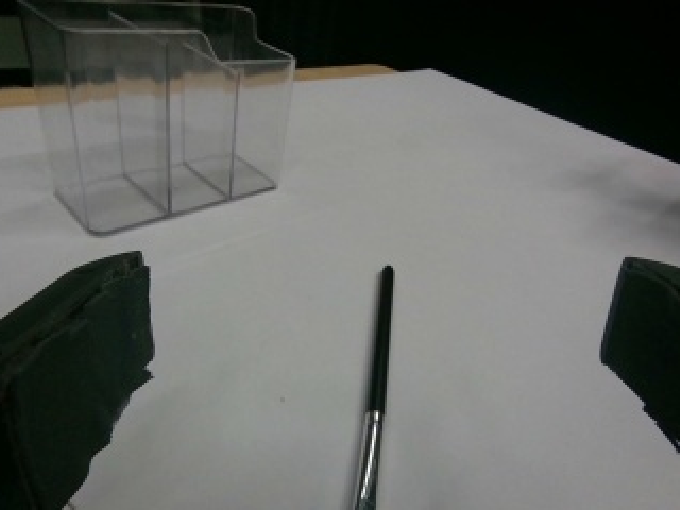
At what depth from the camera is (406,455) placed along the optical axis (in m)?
0.171

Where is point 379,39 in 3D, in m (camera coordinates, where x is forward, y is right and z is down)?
(1.523, 0.129, -0.713)

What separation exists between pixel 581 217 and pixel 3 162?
1.361 ft

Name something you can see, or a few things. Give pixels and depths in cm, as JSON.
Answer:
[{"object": "brush", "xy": [377, 372], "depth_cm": 19.6}]

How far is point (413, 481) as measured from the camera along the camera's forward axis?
163 millimetres

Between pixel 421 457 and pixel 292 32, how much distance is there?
110.76 inches

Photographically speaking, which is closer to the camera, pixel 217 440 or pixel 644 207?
pixel 217 440

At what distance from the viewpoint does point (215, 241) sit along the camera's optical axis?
0.836 ft

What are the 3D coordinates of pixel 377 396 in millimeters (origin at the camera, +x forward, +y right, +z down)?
(185, 15, 57)

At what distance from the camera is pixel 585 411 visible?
0.207m

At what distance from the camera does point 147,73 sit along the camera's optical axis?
21.2 cm

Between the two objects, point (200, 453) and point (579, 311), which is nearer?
point (200, 453)

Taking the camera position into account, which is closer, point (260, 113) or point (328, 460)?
point (328, 460)

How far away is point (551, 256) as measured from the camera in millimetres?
314

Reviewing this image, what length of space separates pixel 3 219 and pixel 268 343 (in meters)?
0.157

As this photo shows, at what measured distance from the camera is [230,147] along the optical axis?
10.68 inches

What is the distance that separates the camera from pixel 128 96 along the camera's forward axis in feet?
0.696

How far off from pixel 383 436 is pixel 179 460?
74mm
